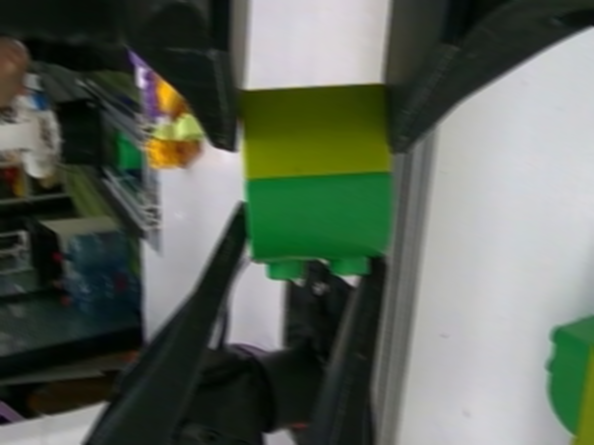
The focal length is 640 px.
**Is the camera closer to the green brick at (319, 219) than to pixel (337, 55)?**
yes

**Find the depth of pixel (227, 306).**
0.716 meters

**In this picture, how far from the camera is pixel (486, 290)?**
0.371 meters

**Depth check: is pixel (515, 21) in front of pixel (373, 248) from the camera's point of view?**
yes

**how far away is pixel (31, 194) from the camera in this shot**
5.658 meters

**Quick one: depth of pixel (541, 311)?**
0.337 meters

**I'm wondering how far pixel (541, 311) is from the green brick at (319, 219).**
0.238 meters

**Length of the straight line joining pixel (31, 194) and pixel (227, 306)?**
5.453 meters

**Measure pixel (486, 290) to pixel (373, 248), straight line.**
0.247 meters

